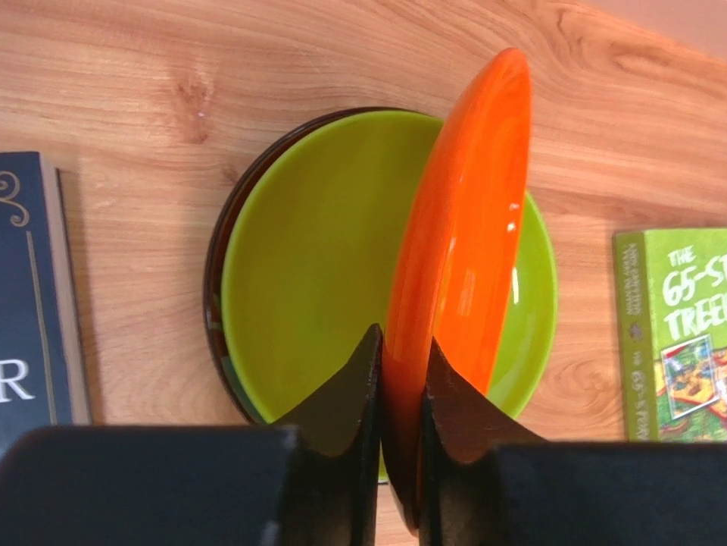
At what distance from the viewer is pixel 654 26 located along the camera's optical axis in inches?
11.39

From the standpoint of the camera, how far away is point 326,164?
187 millimetres

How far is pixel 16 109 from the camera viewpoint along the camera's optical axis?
18.5cm

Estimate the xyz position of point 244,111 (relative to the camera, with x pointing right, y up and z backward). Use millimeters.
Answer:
(-49, 67, -210)

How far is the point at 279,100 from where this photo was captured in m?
0.215

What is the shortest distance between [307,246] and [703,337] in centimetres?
22.9

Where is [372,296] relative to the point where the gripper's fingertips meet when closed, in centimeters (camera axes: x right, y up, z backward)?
(-0.7, 1.1, -5.0)

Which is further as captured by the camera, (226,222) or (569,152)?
(569,152)

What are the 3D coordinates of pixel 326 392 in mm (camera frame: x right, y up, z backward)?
(-7, -23, -95)

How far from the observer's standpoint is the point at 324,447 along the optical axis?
66 mm

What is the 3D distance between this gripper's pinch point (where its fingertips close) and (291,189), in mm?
70

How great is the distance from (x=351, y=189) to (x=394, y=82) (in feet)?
0.239

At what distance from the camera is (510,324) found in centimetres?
20.9

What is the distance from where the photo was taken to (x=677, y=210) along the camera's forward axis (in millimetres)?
293

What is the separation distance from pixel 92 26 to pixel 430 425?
19.9 centimetres

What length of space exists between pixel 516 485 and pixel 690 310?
281 mm

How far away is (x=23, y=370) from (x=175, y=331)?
5.0 centimetres

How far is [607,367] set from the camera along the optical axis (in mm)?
268

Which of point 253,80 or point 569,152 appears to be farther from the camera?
point 569,152

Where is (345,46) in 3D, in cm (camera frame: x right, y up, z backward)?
(-0.8, 10.3, -22.6)

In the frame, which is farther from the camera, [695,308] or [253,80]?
[695,308]

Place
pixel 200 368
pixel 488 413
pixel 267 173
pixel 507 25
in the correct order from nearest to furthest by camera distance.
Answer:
pixel 488 413
pixel 267 173
pixel 200 368
pixel 507 25

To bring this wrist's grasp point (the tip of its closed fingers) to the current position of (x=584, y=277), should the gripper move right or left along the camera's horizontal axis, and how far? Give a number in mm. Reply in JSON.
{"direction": "right", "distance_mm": 112}

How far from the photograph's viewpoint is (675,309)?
0.255m

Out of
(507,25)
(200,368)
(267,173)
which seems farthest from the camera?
(507,25)

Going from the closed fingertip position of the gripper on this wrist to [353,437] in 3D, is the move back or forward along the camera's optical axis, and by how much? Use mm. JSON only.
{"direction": "back", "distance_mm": 78}

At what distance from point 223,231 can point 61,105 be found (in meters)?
0.080
